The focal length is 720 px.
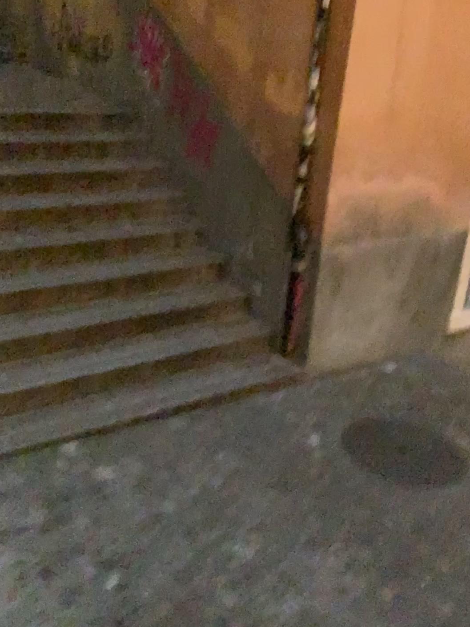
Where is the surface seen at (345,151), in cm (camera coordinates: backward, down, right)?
(-441, -101, 69)

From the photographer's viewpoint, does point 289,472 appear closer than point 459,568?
No

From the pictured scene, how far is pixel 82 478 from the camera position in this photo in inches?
143

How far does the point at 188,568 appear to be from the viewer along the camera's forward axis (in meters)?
3.10

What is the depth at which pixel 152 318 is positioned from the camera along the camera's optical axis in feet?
15.9

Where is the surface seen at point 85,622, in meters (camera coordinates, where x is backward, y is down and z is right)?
(-2.80, 1.17, -0.57)

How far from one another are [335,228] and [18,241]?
2086mm

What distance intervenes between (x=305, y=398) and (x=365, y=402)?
38cm

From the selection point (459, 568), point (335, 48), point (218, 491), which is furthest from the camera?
point (335, 48)

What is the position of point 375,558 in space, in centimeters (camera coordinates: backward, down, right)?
(-329, 110, 63)

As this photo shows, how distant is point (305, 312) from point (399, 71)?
1.66 metres

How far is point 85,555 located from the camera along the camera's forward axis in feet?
10.2

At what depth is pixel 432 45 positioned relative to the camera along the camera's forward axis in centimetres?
456

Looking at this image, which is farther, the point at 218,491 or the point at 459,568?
the point at 218,491

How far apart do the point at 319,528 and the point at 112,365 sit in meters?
1.60

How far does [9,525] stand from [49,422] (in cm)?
82

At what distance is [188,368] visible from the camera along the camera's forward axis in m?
4.59

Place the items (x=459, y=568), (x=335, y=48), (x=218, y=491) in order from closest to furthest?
(x=459, y=568)
(x=218, y=491)
(x=335, y=48)

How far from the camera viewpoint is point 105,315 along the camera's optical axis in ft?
14.9

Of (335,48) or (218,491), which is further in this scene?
(335,48)

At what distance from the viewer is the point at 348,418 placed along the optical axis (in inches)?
172

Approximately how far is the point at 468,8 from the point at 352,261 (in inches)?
74.3

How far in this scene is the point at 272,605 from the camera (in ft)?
9.73
